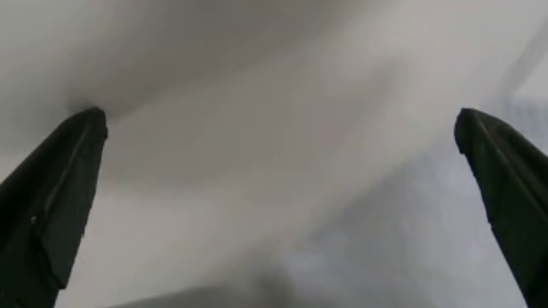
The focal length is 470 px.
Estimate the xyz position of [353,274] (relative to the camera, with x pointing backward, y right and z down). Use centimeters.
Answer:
(-69.4, 11.4, 17.4)

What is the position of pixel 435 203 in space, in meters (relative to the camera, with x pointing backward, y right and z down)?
(-0.684, 0.230, 0.069)

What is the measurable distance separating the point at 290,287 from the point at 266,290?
0.123ft

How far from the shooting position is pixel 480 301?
65.5 cm

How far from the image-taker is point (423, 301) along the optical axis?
67.0cm

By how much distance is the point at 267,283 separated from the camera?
2.355 ft

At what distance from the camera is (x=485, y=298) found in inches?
25.76

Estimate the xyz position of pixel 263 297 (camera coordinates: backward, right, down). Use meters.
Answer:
(-0.718, -0.017, 0.216)

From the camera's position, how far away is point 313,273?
2.319ft

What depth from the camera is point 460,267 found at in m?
0.67

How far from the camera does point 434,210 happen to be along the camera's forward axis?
2.242 ft

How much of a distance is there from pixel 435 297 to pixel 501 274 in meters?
0.09

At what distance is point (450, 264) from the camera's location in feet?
2.20

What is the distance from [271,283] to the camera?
0.72 meters
